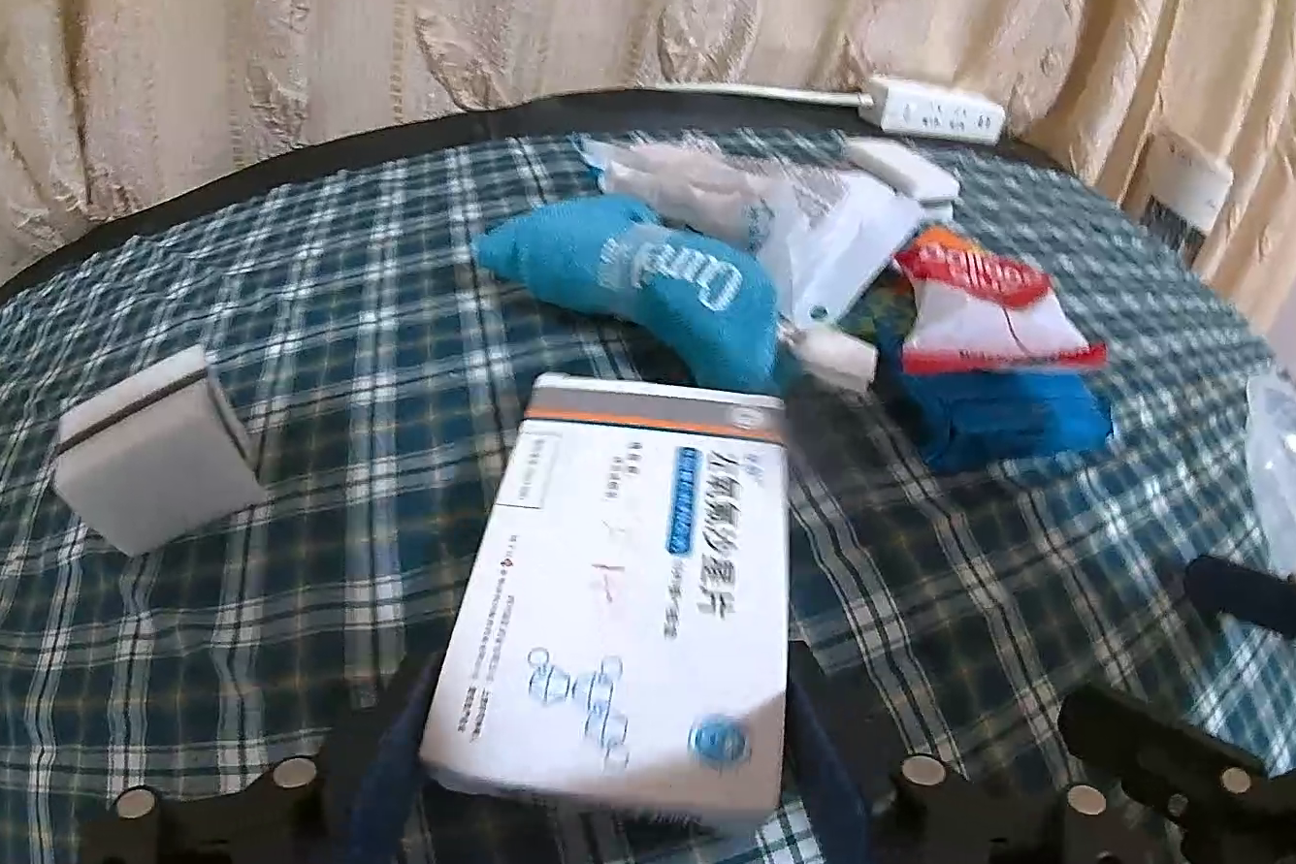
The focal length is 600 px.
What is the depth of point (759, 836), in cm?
10.5
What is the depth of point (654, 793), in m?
0.09
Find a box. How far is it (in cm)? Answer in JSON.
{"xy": [617, 652], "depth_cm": 10.3}
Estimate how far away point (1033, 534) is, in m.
0.15
